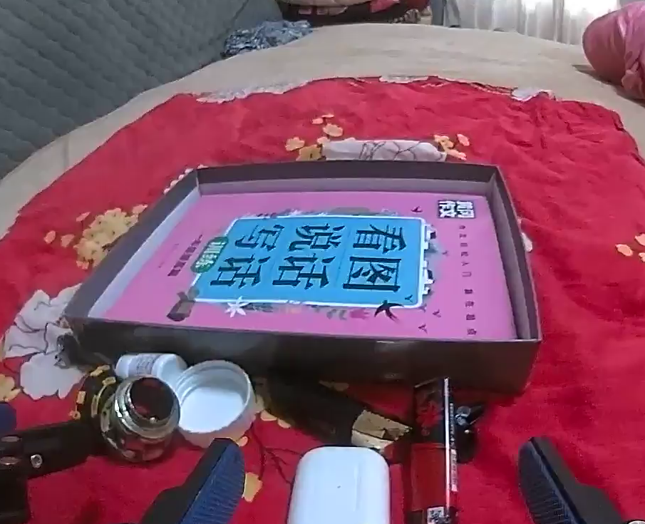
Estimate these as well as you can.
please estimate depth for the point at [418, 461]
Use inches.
7.2 inches

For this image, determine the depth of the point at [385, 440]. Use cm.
19.8 centimeters

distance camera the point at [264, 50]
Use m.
1.309 meters

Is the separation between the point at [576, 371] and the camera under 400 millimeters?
yes

